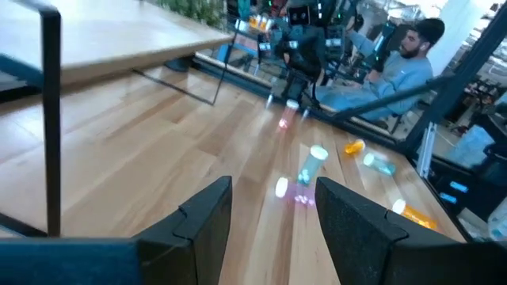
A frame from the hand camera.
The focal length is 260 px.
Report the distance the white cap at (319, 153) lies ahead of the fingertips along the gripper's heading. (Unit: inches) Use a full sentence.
Along the tool axis, the white cap at (319, 153) sits beyond the tool tip by 10.4 inches.
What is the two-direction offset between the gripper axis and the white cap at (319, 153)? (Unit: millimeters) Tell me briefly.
Shift 87 millimeters right and 91 millimeters down.
